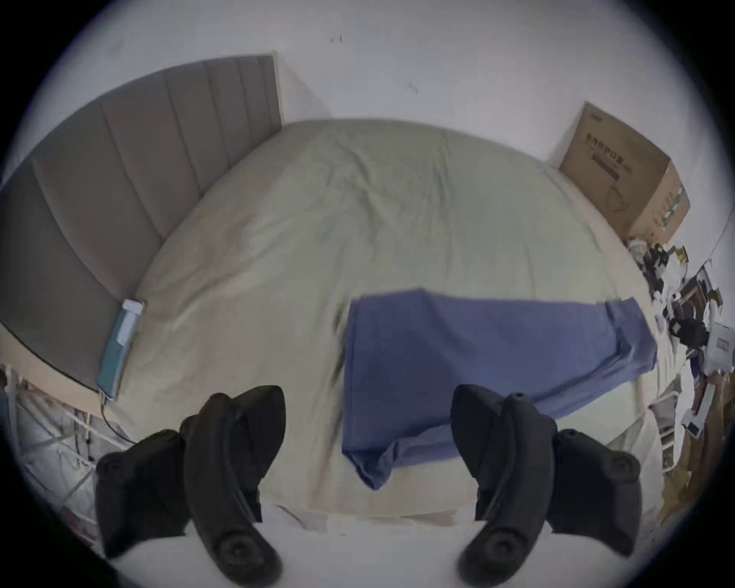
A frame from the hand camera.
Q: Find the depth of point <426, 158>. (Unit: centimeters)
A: 50.9 centimeters.
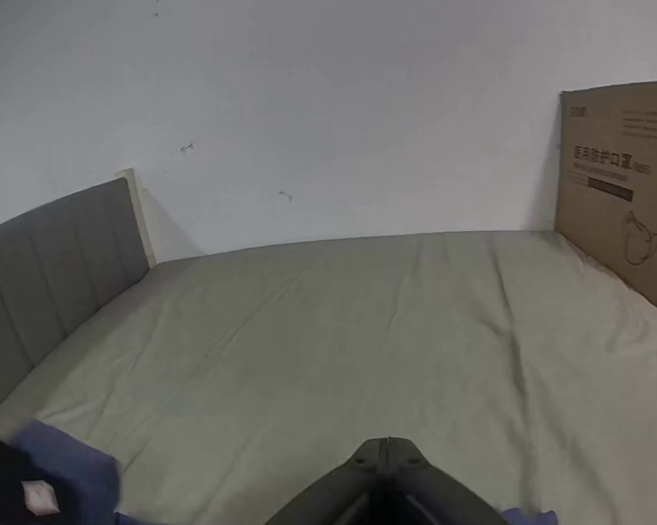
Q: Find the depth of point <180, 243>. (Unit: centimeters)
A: 120.0 centimeters.
